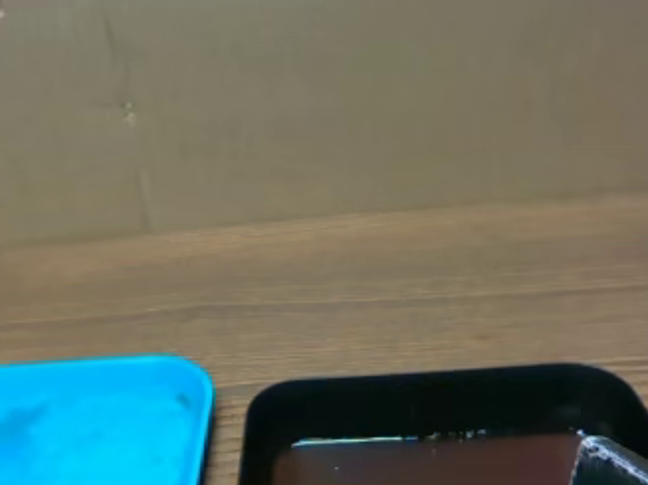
How far is the spot at pixel (169,149) from me, looking through this camera? (in inches) No need to be exact. -> 24
For this image, is the camera closer to the spot at pixel (633,242) or not, when compared with the spot at pixel (605,474)? Yes or no? -> No.
How far is the spot at pixel (298,396) from where the picture was taken? (in inches) No need to be exact. -> 13
closest to cam between the spot at pixel (38,135) and the spot at pixel (187,412)? -> spot at pixel (187,412)
Tell me the distance from the viewpoint to the spot at pixel (482,68). (in inches) No need to be exact. -> 23
how far apart the spot at pixel (187,412) and the spot at pixel (633,242)
(in inches) No need to be exact. -> 15
how far between the spot at pixel (482,68) and the spot at pixel (298,396)
(in inches) No need to be exact. -> 15
